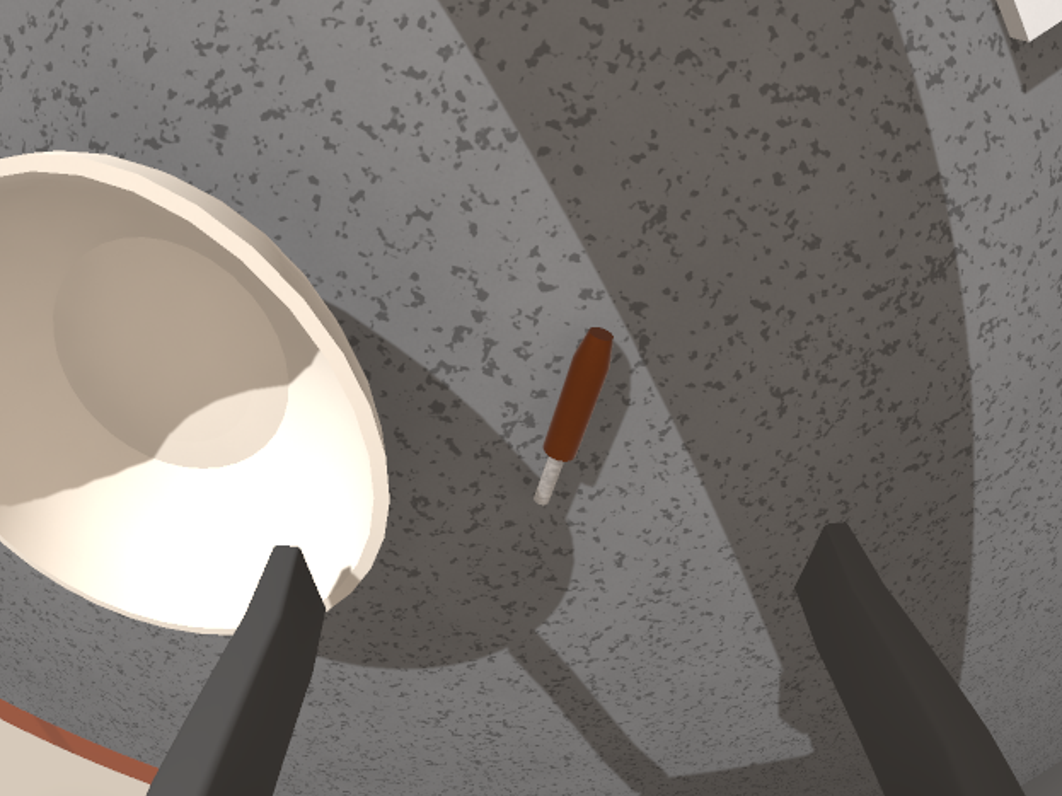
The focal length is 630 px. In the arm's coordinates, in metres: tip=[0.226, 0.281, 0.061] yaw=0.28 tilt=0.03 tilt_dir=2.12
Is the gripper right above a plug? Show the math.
Plug: at (575, 406)
Going straight down, the gripper lands at: (557, 458)
Gap right in the image ~ 0.004 m
Gap up in the image ~ 0.018 m
Image right, in the arm's axes = (cos(yaw), sin(yaw)) = (cos(0.28), sin(0.28)) = (0.961, 0.276)
Image up, in the arm's axes = (-sin(yaw), cos(yaw)) = (-0.276, 0.961)
Move = gap right * image right + gap up * image up = 0.004 * (0.961, 0.276) + 0.018 * (-0.276, 0.961) = (-0.001, 0.018) m
Target = tip + move = (0.226, 0.281) + (-0.001, 0.018) = (0.225, 0.299) m
Distance to move = sqrt((-0.001)**2 + 0.018**2) = 0.018 m
Lined up (within 0.02 m)? 0.018 < 0.02, so yes
